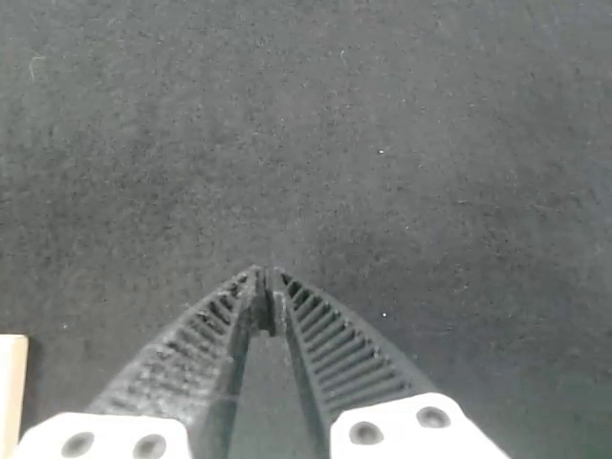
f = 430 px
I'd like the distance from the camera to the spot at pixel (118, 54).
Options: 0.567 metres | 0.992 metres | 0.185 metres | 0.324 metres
0.185 metres
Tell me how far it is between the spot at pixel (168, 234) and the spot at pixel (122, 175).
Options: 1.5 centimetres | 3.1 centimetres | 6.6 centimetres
3.1 centimetres
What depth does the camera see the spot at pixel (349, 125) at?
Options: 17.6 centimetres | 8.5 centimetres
17.6 centimetres
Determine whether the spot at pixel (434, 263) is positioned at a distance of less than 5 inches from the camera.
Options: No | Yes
No
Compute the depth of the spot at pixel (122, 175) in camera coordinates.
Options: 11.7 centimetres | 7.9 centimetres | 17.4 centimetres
17.4 centimetres
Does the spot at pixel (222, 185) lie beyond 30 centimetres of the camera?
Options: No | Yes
No
